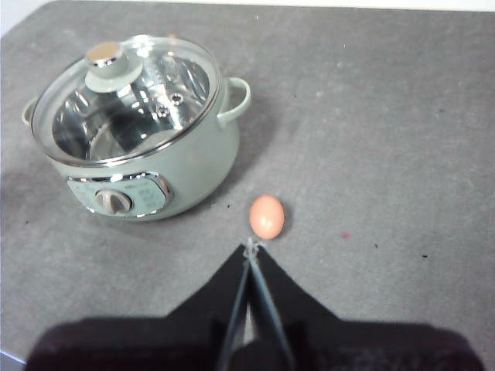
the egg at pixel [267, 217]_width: 4.3 centimeters
